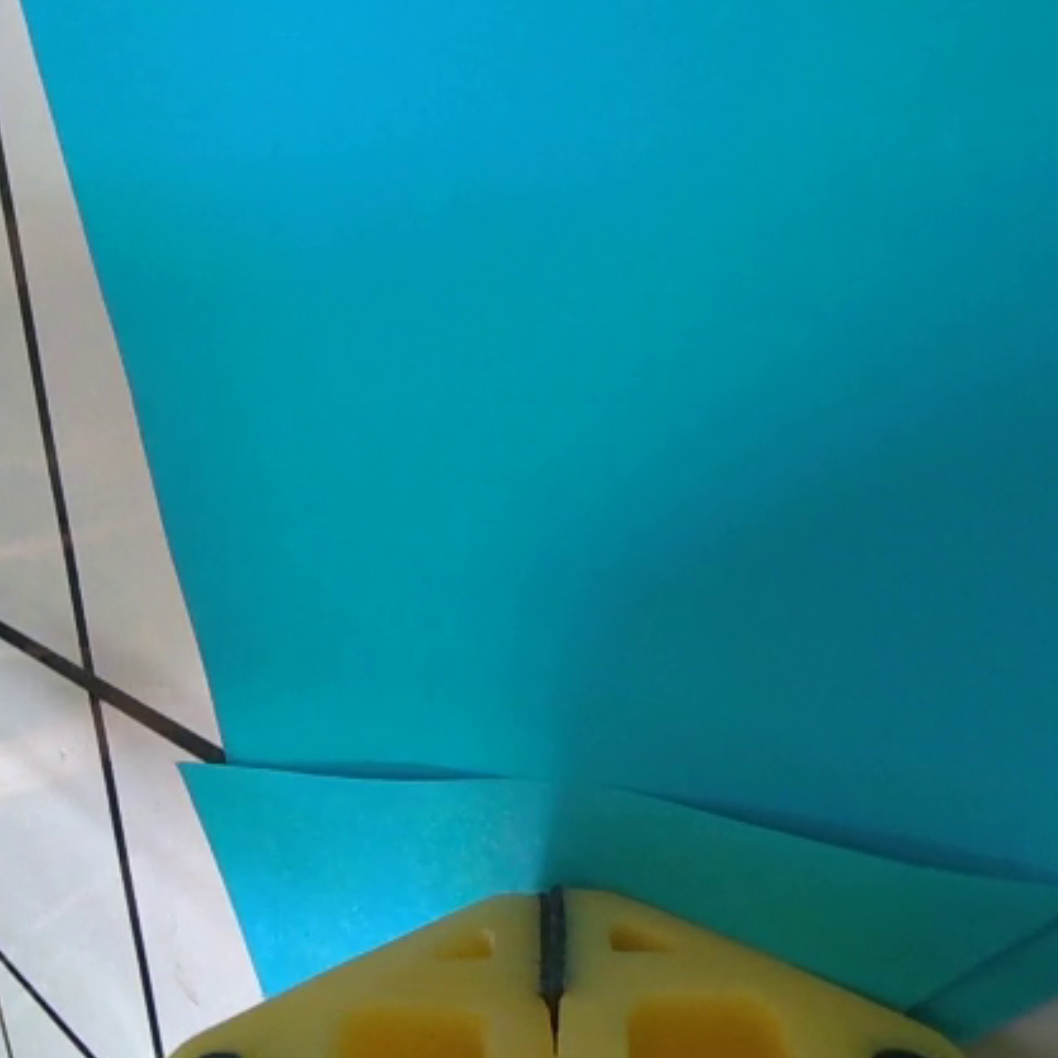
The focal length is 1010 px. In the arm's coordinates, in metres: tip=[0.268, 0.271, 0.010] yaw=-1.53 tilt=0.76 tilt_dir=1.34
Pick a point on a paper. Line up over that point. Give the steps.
Paper: pixel (612, 389)
Where the gripper would land: (567, 938)
Gap right in the picture ≈ 0.007 m
Gap up in the picture ≈ 0.052 m
Picture right, in the arm's axes = (cos(yaw), sin(yaw)) = (cos(-1.53), sin(-1.53)) = (0.041, -0.999)
Picture up, in the arm's axes = (-sin(yaw), cos(yaw)) = (0.999, 0.041)
Move = gap right × picture right + gap up × picture up = 0.007 × (0.041, -0.999) + 0.052 × (0.999, 0.041) = (0.052, -0.005) m
Target = tip + move = (0.268, 0.271) + (0.052, -0.005) = (0.320, 0.266) m
Length of the move = √(0.052² + (-0.005)²) = 0.052 m
Lined up to begin with (within 0.02 m)? 0.052 ≥ 0.02, so no
